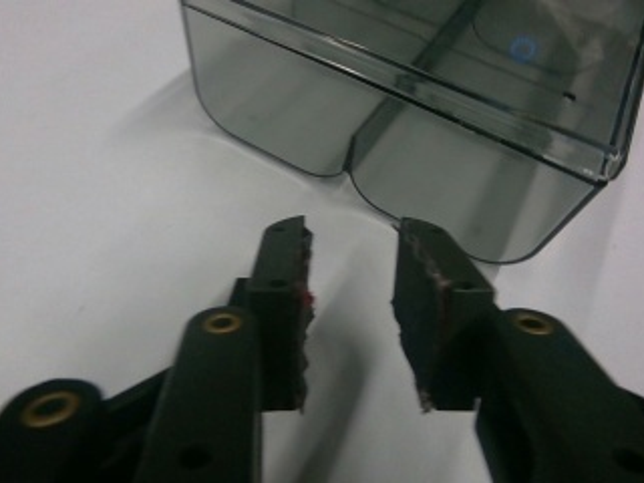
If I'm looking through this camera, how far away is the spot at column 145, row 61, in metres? About 0.178 m
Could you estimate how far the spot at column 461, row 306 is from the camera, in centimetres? About 7.4 cm
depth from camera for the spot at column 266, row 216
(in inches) About 5.5 in
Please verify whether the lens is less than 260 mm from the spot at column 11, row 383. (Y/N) Y
